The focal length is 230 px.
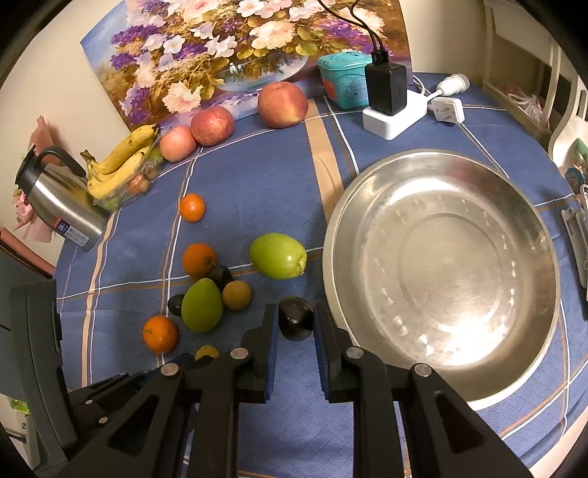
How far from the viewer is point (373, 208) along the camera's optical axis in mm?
197

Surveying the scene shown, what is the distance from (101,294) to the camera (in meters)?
0.28

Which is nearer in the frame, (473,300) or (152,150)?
(473,300)

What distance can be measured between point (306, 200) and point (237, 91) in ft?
0.92

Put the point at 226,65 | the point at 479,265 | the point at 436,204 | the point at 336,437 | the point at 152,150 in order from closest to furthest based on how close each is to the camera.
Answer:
the point at 336,437 < the point at 479,265 < the point at 436,204 < the point at 226,65 < the point at 152,150

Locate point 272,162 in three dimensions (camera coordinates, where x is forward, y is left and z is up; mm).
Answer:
(272, 26, 116)

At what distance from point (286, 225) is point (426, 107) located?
0.28 meters

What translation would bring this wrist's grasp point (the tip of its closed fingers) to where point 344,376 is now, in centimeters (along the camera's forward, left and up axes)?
(-5.9, -1.7, -0.7)

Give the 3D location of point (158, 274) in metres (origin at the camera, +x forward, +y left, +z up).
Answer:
(0.249, 0.170, -0.028)

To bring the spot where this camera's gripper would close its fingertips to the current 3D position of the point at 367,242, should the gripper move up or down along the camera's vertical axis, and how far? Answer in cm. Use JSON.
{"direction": "up", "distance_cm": 4.5}

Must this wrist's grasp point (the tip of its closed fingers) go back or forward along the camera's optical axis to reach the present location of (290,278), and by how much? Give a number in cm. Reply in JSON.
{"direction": "forward", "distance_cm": 5.7}

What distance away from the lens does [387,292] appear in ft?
0.56

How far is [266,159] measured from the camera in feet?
0.92

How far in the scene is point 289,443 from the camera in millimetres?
133

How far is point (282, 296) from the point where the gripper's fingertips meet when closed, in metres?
0.07

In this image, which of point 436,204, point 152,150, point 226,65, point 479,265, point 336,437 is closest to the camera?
point 336,437

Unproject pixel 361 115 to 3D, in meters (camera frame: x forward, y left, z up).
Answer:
(0.282, -0.103, 0.206)

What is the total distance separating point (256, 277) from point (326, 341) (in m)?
0.13

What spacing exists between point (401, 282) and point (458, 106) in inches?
10.45

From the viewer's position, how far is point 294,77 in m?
0.31

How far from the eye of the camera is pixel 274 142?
29.5 cm

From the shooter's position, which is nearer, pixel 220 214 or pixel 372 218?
pixel 372 218

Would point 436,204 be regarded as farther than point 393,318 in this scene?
Yes

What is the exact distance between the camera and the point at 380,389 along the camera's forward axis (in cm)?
5.7

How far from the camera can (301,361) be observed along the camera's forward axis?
0.17 meters

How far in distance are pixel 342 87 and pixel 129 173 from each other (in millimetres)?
389

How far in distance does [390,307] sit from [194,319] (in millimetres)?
164
